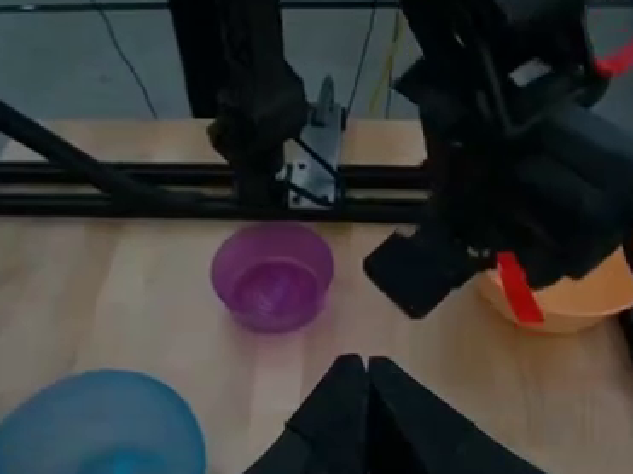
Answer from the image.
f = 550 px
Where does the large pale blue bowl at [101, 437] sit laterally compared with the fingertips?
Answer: 18.2cm left
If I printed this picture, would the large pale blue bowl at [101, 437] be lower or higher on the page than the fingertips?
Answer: lower
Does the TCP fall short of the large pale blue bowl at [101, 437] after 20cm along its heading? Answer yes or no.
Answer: yes
